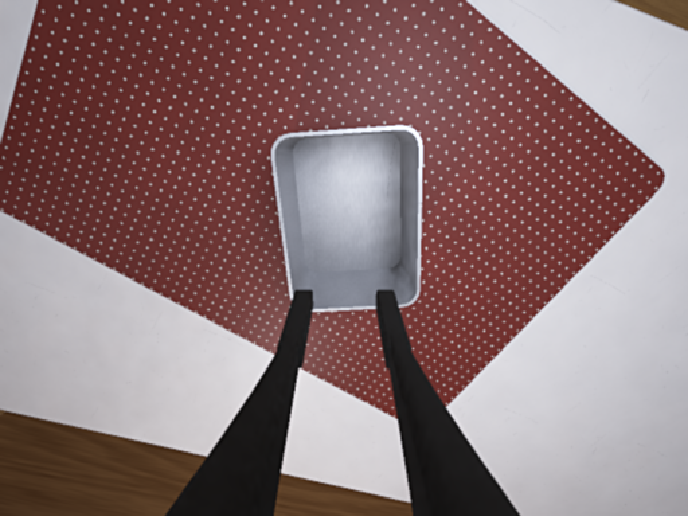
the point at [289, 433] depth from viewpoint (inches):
14.9
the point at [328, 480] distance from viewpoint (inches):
16.0
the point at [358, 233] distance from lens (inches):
11.4
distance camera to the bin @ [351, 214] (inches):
11.2
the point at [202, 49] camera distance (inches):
9.6
